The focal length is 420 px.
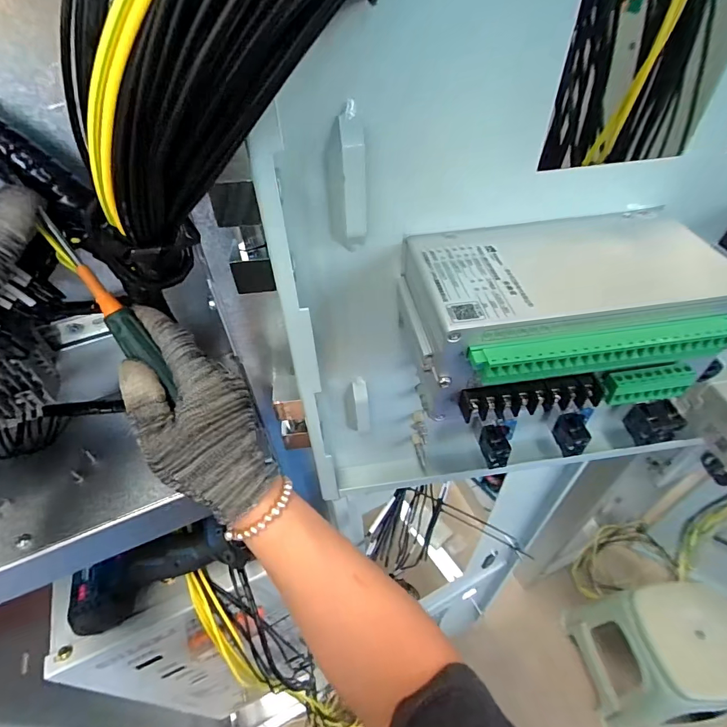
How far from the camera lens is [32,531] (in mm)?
350

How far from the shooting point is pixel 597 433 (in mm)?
441

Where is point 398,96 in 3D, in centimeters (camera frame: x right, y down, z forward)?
(1.5, -11.8, 18.6)

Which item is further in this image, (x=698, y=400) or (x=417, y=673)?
(x=698, y=400)

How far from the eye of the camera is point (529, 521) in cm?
113.1

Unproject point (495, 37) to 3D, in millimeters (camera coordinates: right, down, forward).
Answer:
(55, -137, 178)

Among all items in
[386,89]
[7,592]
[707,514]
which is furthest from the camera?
[707,514]

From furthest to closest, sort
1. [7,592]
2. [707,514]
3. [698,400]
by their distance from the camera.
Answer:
[707,514], [7,592], [698,400]

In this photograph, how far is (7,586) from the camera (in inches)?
18.00

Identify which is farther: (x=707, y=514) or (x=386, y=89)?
(x=707, y=514)

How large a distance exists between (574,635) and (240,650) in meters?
1.908

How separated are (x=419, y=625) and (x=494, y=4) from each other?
0.359 metres

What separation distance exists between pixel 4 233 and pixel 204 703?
0.768m

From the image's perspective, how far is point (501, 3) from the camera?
0.557 ft

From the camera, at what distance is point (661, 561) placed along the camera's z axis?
1.954 meters

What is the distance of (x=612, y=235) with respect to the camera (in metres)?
0.237

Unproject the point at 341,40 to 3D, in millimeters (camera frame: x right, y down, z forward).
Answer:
(-9, -125, 163)

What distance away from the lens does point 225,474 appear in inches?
10.71

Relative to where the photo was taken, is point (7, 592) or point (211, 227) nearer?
point (211, 227)

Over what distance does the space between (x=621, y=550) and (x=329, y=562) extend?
2.235m

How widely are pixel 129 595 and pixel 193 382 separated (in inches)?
12.84

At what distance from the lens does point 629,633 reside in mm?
1571

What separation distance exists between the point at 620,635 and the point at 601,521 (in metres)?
0.878
